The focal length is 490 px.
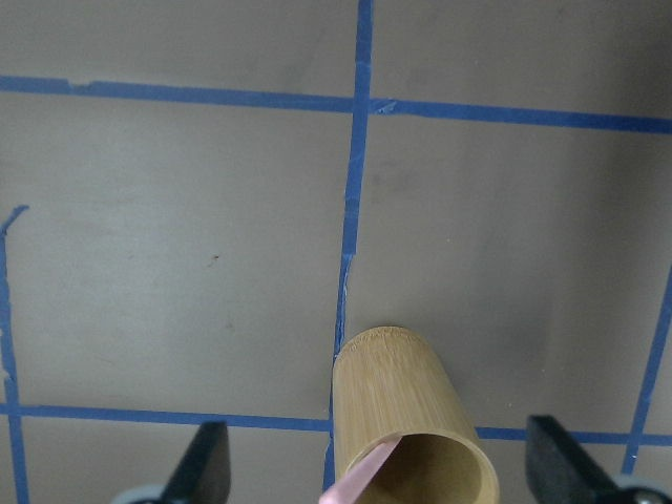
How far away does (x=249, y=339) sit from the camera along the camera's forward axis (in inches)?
14.08

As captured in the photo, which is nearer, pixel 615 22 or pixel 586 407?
pixel 615 22

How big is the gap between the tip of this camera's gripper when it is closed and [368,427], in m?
0.09

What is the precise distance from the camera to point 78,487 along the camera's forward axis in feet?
1.27

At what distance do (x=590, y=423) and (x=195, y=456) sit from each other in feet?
1.16

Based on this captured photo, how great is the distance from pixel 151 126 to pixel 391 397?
0.23 metres

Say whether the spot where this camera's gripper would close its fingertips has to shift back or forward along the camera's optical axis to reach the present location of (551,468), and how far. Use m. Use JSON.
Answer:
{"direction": "back", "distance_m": 0.032}

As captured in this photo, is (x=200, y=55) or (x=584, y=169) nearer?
(x=200, y=55)

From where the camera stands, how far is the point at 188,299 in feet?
1.15

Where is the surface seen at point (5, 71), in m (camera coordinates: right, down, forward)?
(-0.213, -0.116, 0.311)

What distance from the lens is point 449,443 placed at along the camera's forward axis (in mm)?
291

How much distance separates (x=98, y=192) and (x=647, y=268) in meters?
0.39

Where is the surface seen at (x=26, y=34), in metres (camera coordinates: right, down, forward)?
(-0.197, -0.138, 0.306)

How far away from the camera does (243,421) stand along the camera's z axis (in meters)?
0.37

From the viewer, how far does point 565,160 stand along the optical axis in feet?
1.08

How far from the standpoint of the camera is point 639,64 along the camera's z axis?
1.033 feet

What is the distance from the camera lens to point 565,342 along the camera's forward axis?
0.36 metres

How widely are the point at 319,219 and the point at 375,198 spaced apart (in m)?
0.04

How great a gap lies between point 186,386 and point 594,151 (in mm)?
334

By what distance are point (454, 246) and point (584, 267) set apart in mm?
95

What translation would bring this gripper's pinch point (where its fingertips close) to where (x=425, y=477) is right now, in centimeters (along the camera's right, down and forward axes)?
(4.2, 8.2, 14.2)

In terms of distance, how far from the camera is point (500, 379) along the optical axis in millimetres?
368

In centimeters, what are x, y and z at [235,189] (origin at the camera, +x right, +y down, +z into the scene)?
(-6.9, -4.2, 33.1)

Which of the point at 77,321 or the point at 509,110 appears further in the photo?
the point at 77,321

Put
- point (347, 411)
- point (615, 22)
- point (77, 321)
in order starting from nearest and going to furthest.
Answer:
point (347, 411), point (615, 22), point (77, 321)

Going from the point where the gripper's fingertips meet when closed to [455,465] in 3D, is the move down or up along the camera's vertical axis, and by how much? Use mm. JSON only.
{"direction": "down", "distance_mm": 67}

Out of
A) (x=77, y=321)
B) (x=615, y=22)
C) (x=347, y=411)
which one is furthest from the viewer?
(x=77, y=321)
